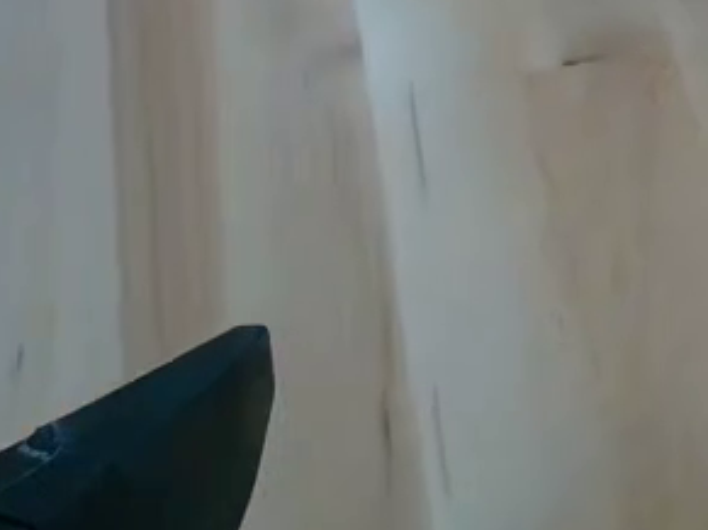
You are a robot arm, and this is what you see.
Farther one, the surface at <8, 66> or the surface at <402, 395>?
surface at <8, 66>
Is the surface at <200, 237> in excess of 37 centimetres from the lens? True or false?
False.
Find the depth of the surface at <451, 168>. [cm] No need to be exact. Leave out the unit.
22
